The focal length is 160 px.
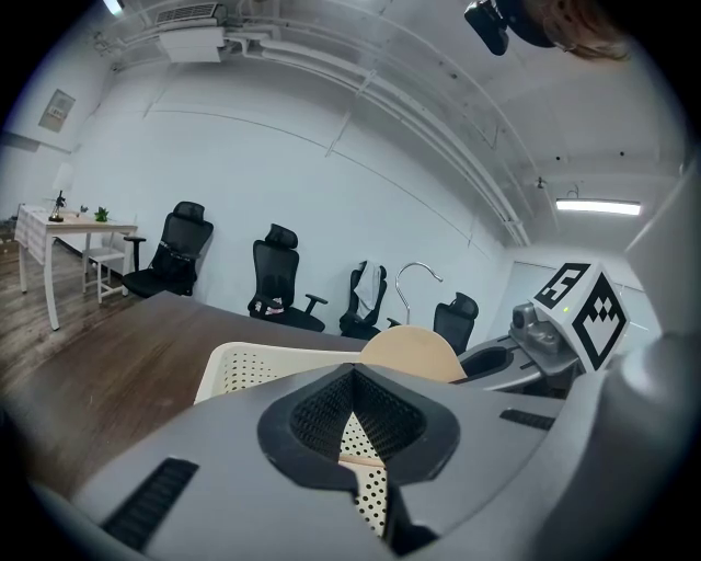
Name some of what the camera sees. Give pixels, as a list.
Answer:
- hanger (414, 354)

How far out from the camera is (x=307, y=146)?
4.711 feet

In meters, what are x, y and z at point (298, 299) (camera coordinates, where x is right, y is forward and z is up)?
(-0.563, 1.749, -0.185)

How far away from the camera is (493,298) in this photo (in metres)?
2.865

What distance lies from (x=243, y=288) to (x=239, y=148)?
149.1 centimetres

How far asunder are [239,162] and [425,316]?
3.014 m

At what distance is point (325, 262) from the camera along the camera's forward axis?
1757 mm

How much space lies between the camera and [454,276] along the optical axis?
2.353 metres

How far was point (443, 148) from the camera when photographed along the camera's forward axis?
1482 mm

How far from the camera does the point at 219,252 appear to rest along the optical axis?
141.8 cm

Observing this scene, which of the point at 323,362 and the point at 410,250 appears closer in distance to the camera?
the point at 323,362

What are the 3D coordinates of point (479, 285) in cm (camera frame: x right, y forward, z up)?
(239.2, 261.5, -4.9)

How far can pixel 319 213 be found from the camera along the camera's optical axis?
163.5cm

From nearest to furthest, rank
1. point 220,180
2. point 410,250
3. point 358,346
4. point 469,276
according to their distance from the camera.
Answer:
point 358,346 → point 220,180 → point 410,250 → point 469,276

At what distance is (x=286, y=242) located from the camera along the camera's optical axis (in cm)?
149.2

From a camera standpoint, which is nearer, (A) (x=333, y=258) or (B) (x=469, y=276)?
(A) (x=333, y=258)

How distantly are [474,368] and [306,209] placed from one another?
5.832ft

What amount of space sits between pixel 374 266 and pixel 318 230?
0.717 m
